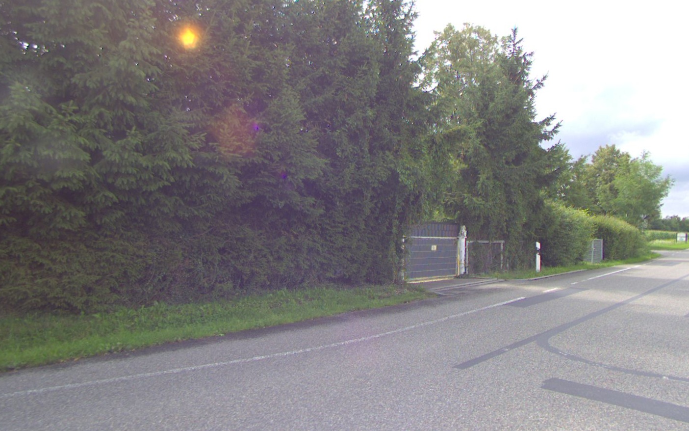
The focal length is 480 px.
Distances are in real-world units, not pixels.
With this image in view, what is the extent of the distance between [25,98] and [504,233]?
55.7 feet

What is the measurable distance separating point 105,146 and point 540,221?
1788cm

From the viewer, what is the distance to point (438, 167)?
14179 millimetres

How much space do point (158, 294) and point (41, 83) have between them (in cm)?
388

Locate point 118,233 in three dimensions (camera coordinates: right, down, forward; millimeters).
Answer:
(-3823, 302, 7933)

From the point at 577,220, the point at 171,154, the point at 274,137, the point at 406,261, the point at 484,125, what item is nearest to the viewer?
the point at 171,154

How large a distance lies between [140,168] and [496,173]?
13.5 metres

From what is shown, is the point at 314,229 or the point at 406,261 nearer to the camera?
the point at 314,229

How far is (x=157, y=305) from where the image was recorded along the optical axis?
8.26 meters

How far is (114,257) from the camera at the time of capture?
7701 millimetres

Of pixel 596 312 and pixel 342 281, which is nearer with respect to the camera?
pixel 596 312

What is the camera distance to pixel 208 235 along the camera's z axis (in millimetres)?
9284

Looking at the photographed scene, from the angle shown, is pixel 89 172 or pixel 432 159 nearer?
pixel 89 172

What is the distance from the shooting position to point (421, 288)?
12.7 m

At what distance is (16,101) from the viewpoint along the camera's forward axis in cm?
601

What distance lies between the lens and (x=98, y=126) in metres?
7.26

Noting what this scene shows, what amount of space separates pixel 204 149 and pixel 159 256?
205 centimetres

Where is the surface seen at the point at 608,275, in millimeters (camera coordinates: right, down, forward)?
(8905, 1944, 16927)

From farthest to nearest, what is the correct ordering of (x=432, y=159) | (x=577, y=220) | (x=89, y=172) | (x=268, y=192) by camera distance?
(x=577, y=220), (x=432, y=159), (x=268, y=192), (x=89, y=172)

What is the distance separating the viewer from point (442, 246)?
16590mm

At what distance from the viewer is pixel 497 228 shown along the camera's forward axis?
1834 cm

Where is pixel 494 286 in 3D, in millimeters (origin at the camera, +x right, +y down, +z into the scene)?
(3992, 1830, 13166)

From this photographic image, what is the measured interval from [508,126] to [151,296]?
1356 cm
